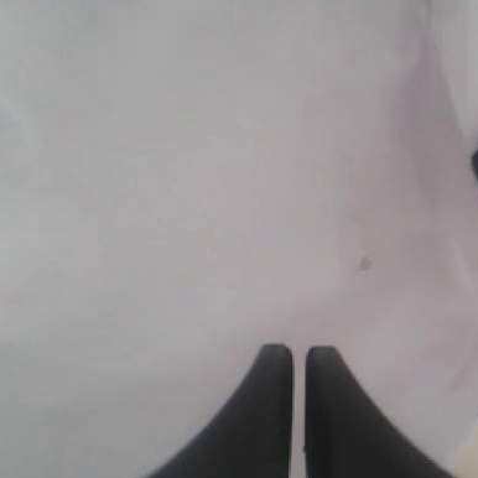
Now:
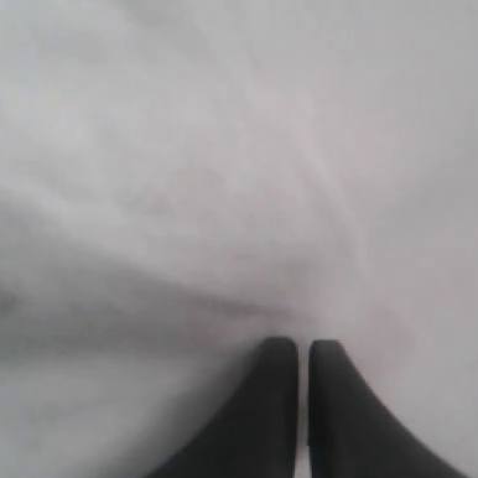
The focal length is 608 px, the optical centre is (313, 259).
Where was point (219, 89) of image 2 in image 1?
[60, 218]
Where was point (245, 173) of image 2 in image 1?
[88, 272]
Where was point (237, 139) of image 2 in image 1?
[78, 249]
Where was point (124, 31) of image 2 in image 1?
out of view
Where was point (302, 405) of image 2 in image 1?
on the gripper
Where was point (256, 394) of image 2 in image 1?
on the gripper
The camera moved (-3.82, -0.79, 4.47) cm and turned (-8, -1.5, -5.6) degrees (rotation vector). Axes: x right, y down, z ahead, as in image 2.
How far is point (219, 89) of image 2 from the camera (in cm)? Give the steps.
Same point in image 1: (60, 218)
Lens distortion: small
Corrected for the turn = (60, 218) rotated by (8, 1.5, 5.6) degrees = (83, 108)
Disparity in x = 83 - 219 = -136 px
Pixels from centre = 83 - 313 = -230 px
Depth = (focal length · move right - pixels from centre · move ahead) / disparity = (608 · (-3.82) - (-230) · 4.47) / (-136) = (-2322.56 - (-1028.1)) / (-136) = -1294.46 / (-136) = 9.5 cm
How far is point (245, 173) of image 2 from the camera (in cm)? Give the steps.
Same point in image 1: (88, 272)
Lens distortion: small
Corrected for the turn = (88, 272) rotated by (8, 1.5, 5.6) degrees = (108, 166)
Disparity in x = 108 - 245 = -137 px
Pixels from centre = 108 - 313 = -205 px
Depth = (focal length · move right - pixels from centre · move ahead) / disparity = (608 · (-3.82) - (-205) · 4.47) / (-137) = (-2322.56 - (-916.35)) / (-137) = -1406.21 / (-137) = 10.3 cm
